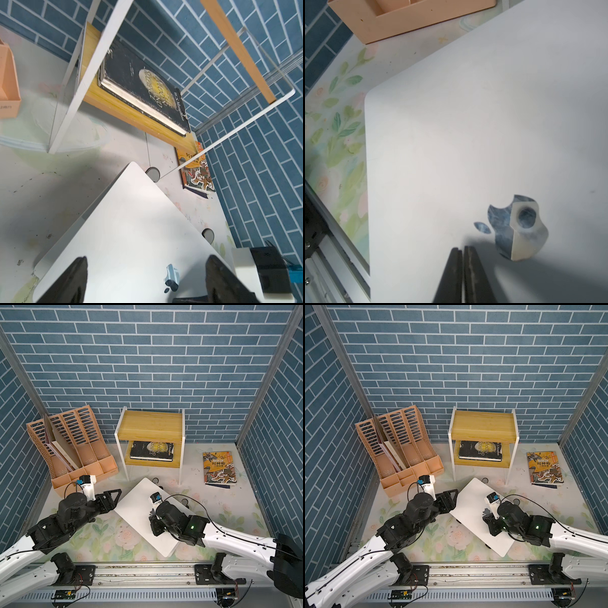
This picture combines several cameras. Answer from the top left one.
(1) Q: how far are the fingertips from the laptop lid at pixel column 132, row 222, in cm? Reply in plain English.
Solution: Something like 15.4 centimeters.
